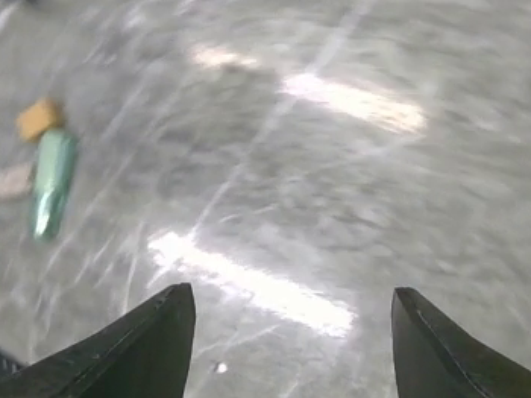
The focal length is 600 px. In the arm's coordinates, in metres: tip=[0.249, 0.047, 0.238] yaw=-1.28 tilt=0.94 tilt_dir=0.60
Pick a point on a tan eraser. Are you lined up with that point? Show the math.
Tan eraser: pixel (44, 114)
Going straight down, the gripper lands at: (449, 258)
Error right in the picture ≈ -0.306 m
Error up in the picture ≈ 0.105 m
Picture right, in the arm's axes = (cos(yaw), sin(yaw)) = (cos(-1.28), sin(-1.28)) = (0.287, -0.958)
Picture up, in the arm's axes = (-sin(yaw), cos(yaw)) = (0.958, 0.287)
Move = error right × picture right + error up × picture up = -0.306 × (0.287, -0.958) + 0.105 × (0.958, 0.287) = (0.013, 0.323) m
Target = tip + move = (0.249, 0.047) + (0.013, 0.323) = (0.262, 0.370) m
Distance to move = √(0.013² + 0.323²) = 0.323 m
Lined up (within 0.02 m)? 0.323 ≥ 0.02, so no
